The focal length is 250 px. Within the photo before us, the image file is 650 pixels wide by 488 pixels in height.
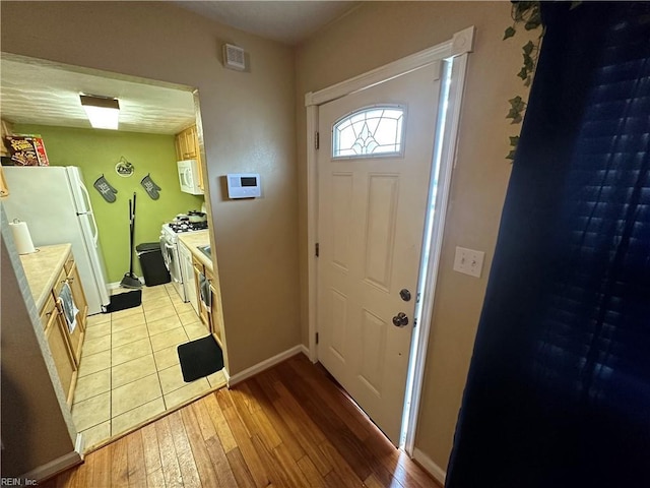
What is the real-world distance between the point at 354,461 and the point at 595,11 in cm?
206

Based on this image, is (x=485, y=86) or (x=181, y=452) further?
(x=181, y=452)

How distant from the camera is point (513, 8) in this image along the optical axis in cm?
79

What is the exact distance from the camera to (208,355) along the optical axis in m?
2.28

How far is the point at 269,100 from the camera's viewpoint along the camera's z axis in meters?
1.65

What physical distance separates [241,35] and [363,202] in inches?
48.2

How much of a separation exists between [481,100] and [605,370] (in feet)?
3.08

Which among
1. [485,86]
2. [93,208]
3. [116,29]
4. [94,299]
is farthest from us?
[93,208]

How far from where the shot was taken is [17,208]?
2396mm

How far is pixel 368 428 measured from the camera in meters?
1.61

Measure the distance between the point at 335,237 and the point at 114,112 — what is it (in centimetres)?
243

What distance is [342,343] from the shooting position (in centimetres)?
180

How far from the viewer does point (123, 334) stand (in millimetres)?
2580

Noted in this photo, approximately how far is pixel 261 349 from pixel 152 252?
2678 millimetres

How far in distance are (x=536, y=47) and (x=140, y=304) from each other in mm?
4100

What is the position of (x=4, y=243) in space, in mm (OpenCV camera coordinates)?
(-1398, -2, 1090)

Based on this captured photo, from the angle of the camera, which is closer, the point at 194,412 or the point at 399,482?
the point at 399,482

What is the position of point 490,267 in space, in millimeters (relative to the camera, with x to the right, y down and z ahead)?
(636, 92, 963)

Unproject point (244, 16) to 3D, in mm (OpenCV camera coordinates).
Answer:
(-432, -1214, 1336)

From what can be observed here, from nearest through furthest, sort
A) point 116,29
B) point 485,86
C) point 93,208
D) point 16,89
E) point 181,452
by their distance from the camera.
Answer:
point 485,86 → point 116,29 → point 181,452 → point 16,89 → point 93,208

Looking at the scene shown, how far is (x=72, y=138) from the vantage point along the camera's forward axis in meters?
3.19

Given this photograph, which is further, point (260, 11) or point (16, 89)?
point (16, 89)

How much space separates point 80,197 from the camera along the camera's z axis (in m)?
2.67
